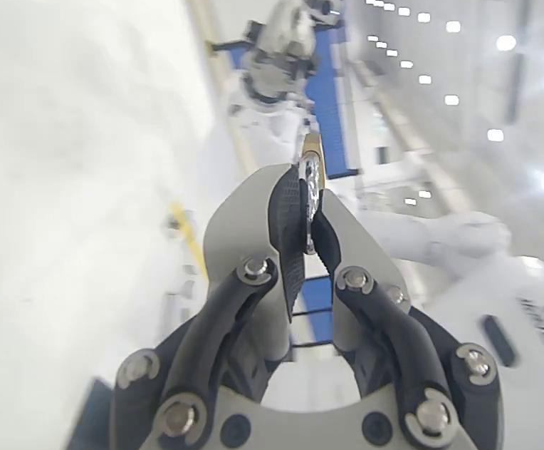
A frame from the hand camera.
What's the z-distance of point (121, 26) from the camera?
In camera coordinates, point (121, 26) has a depth of 43.3cm.
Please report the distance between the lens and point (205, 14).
Relative to the camera, point (205, 14) sits at a depth of 291.4cm.
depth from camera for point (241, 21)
The camera is separated from point (241, 21) by 286.6cm.
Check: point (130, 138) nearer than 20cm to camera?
no
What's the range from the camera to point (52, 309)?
Measured from the camera, point (52, 309) is 28.7cm away.
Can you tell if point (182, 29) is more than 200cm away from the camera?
no
